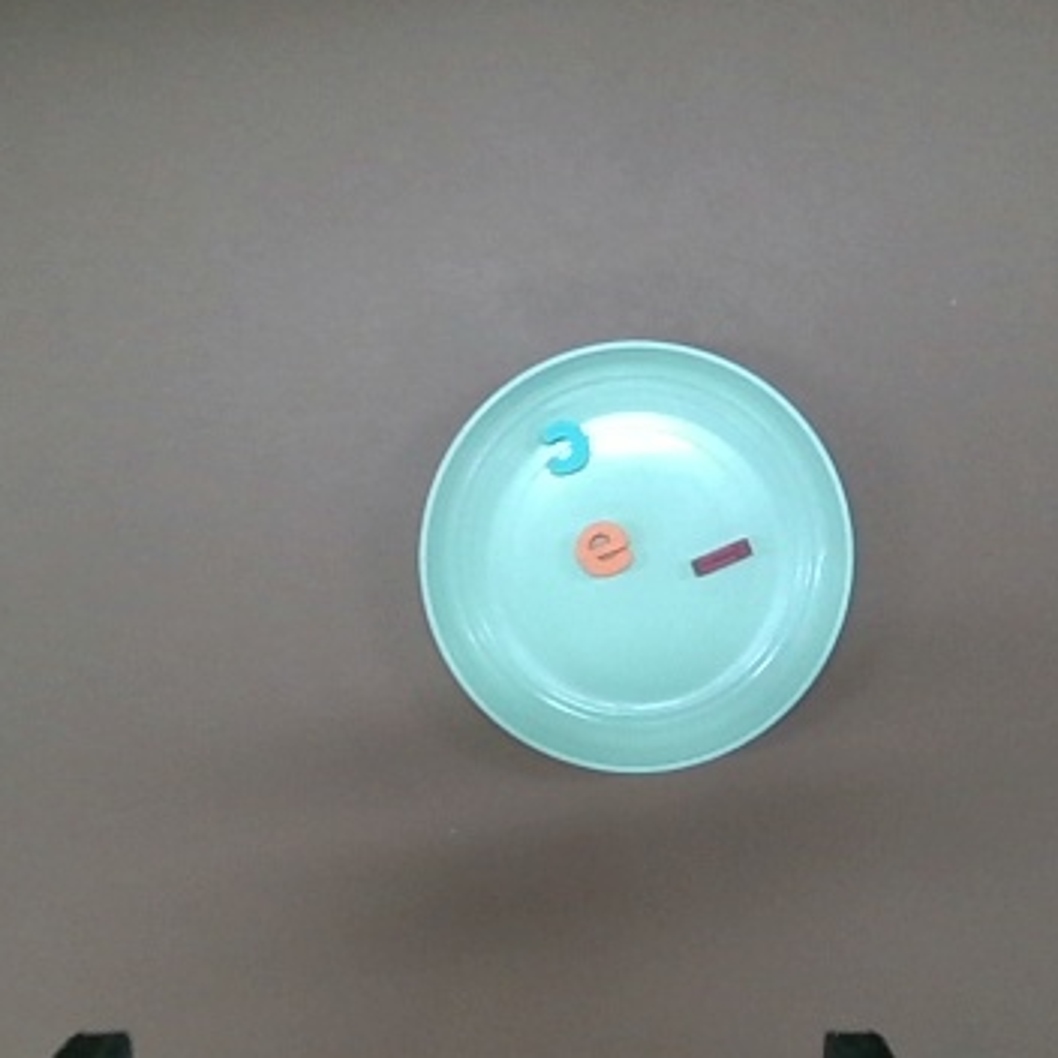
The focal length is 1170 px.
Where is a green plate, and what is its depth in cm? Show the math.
Location: (644, 665)
Endpoints: (422, 557), (852, 557)
Size in pixels = 852 − 422 = 430 px
Real size ≈ 19.6 cm
Depth = focal length × real size / size in pixels = 1170 × 19.6 / 430 = 53.3 cm
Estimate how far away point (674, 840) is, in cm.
57.3
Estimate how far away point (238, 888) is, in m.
0.579
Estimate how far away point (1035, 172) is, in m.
0.531
